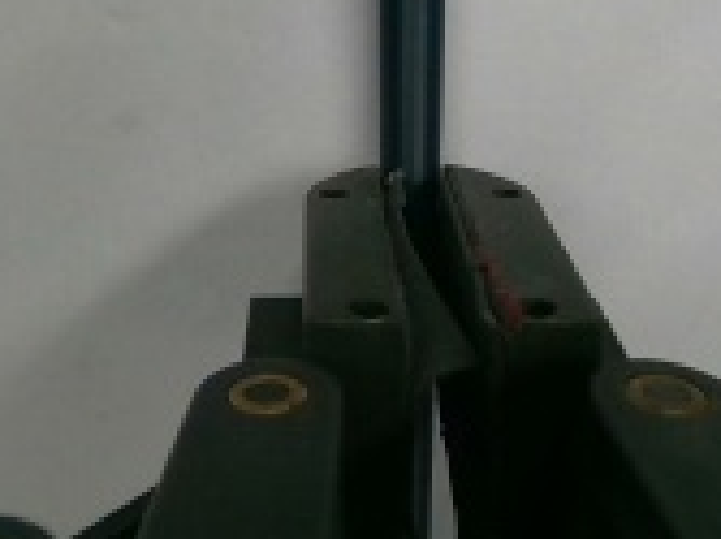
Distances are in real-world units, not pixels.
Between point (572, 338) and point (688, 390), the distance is 0.9 cm.
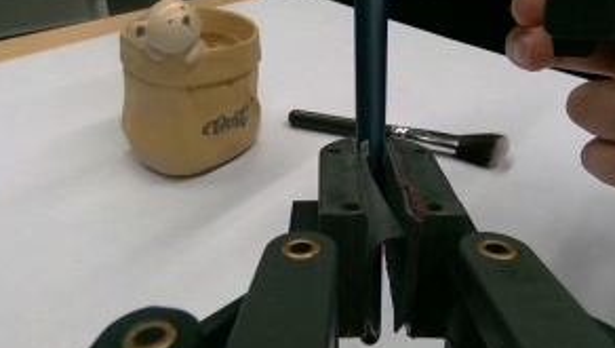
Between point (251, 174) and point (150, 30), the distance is 10.3 cm.
